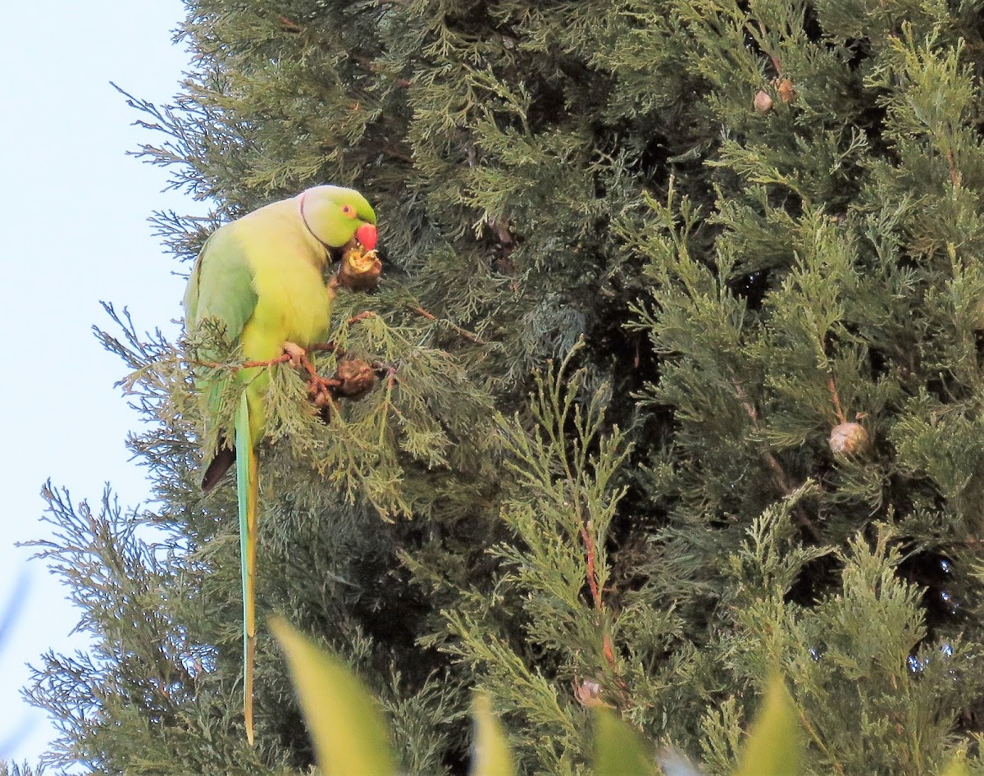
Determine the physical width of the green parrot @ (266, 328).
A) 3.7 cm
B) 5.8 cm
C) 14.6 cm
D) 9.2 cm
D
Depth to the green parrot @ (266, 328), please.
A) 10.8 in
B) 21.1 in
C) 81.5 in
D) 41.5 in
D
